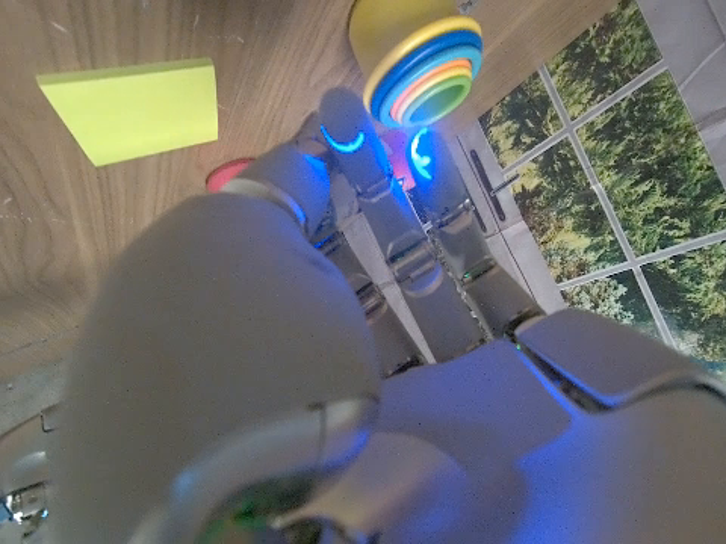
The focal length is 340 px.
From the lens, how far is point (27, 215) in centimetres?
26.8

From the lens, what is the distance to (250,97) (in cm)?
24.9

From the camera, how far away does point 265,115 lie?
0.28 metres

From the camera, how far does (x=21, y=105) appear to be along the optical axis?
0.608 feet

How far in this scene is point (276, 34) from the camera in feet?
0.68

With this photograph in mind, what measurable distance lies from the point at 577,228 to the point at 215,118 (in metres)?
0.47

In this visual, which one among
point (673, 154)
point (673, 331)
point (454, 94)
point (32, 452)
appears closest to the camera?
point (454, 94)

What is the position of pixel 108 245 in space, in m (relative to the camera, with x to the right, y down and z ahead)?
(-0.248, -0.023, 0.370)

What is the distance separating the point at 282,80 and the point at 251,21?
54mm

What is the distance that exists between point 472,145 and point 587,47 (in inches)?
7.70

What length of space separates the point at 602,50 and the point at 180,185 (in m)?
0.49

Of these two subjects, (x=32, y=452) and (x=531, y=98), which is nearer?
(x=32, y=452)

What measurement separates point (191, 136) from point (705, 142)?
51.0 cm

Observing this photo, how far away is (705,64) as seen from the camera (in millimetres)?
324

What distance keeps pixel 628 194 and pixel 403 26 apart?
15.60 inches

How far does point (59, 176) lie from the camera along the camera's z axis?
0.798ft

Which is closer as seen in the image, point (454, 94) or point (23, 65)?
point (23, 65)

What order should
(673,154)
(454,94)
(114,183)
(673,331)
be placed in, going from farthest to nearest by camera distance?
(673,331) → (673,154) → (114,183) → (454,94)

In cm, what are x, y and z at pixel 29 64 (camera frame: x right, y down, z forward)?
(-14.2, -8.2, 16.8)

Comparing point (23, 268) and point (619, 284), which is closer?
point (23, 268)

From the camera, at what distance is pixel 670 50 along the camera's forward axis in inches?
13.46

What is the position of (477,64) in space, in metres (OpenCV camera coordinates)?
(0.073, -0.120, 0.208)

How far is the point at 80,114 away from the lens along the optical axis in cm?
19.9
